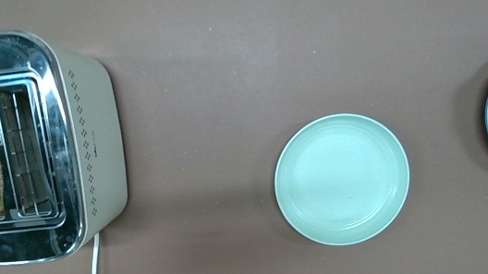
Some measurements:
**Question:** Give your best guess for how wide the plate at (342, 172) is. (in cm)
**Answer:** 19.9 centimeters

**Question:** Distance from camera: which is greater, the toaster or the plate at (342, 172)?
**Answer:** the plate

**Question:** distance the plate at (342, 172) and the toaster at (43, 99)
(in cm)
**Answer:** 41.4 centimeters

